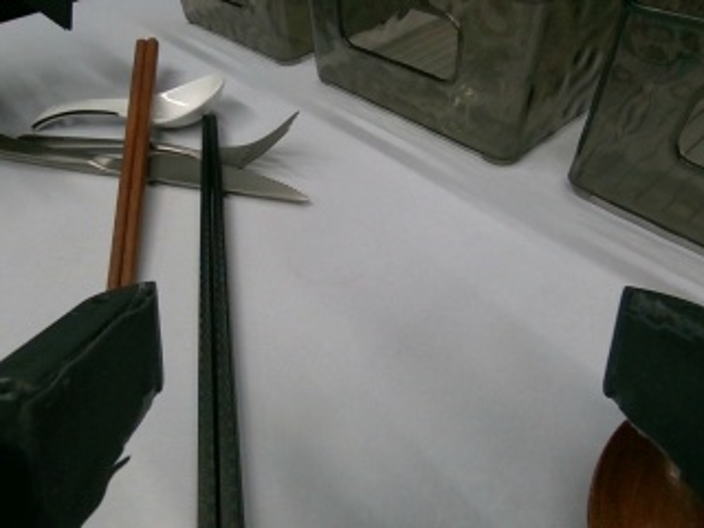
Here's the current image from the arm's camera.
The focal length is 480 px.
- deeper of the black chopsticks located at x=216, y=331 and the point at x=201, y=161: The point at x=201, y=161
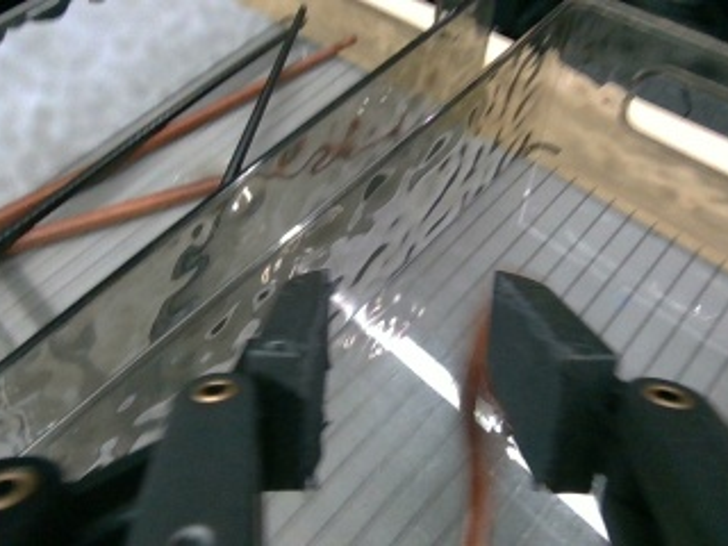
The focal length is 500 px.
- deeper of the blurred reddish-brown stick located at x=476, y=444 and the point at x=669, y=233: The point at x=669, y=233
